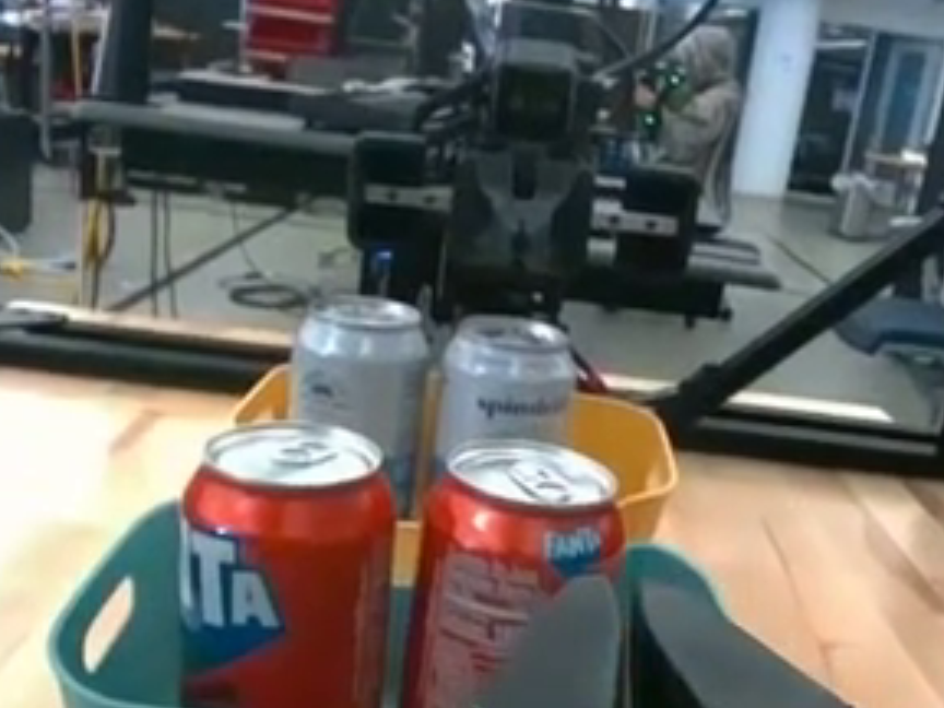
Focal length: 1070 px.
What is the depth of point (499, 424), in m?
0.490
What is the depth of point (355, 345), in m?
0.485
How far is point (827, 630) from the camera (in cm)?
53.5
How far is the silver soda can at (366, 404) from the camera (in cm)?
48.9
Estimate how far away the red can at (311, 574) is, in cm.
31.2
